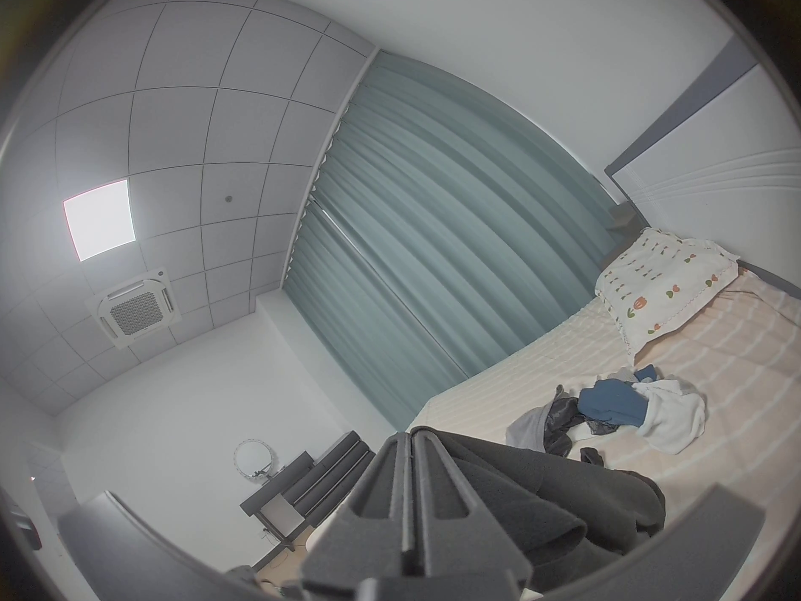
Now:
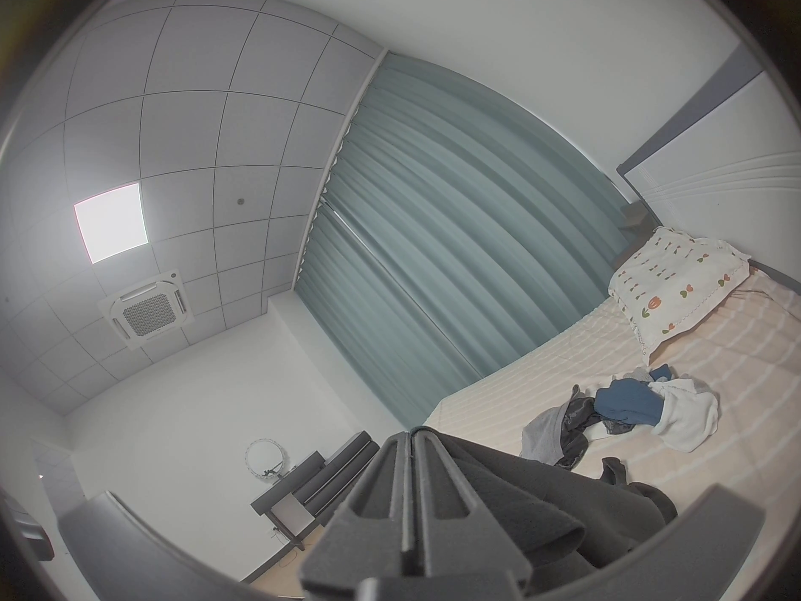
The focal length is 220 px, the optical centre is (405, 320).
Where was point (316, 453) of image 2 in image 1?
[305, 453]
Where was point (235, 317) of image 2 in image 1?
[223, 316]
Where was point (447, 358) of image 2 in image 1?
[434, 358]
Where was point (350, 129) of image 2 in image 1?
[340, 127]
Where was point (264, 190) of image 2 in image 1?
[252, 188]
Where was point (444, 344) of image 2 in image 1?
[432, 344]
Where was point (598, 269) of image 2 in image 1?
[586, 270]
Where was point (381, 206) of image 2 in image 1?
[369, 205]
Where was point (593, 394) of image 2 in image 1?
[576, 394]
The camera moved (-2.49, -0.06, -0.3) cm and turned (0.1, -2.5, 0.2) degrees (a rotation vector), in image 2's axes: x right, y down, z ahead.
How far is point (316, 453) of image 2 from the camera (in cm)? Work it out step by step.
Match in image 1: (305, 453)
Lens distortion: too large to triangulate
Depth by eye ≈ 223.7 cm
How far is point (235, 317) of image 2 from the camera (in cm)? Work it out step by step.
Match in image 1: (223, 316)
Lens distortion: too large to triangulate
Depth by eye ≈ 272.4 cm
